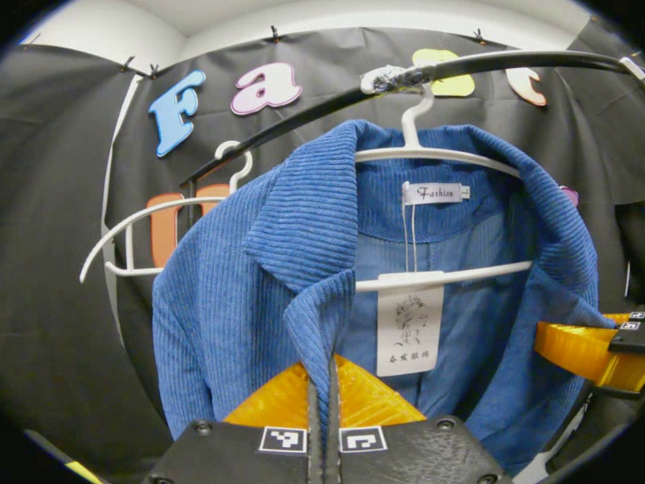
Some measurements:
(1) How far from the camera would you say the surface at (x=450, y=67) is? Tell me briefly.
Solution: Relative to the camera, the surface at (x=450, y=67) sits at a depth of 13.0 cm.
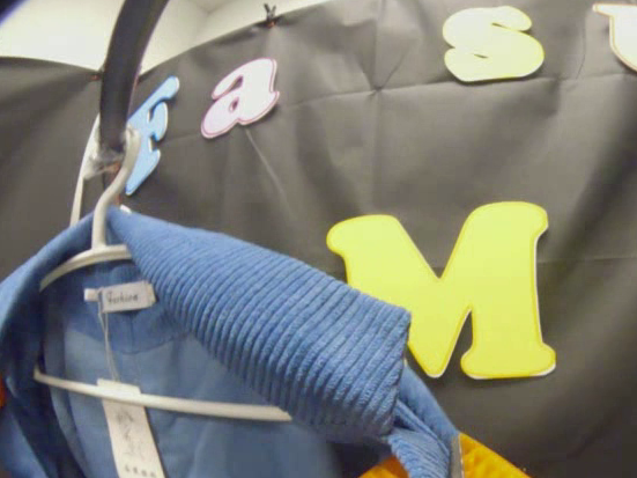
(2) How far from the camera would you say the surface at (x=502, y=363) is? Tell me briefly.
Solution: Relative to the camera, the surface at (x=502, y=363) sits at a depth of 47.1 cm.
